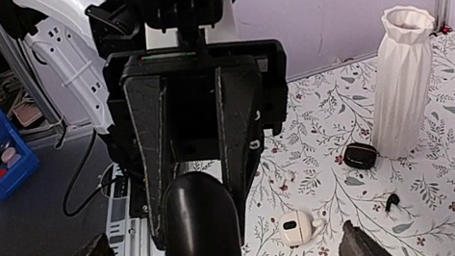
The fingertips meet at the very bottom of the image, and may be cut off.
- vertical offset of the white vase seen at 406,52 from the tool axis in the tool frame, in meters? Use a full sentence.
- The up/down offset of the white vase seen at 406,52 from the tool axis, in the gripper frame, is 0.034 meters down.
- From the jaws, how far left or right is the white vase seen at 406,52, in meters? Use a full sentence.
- The left-right offset of the white vase seen at 406,52 with respect to the end effector is 0.228 meters right.
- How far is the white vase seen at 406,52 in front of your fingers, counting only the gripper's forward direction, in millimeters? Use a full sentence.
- Counting only the direction the gripper points, the white vase seen at 406,52 is ahead of the jaw tips by 281 millimeters.
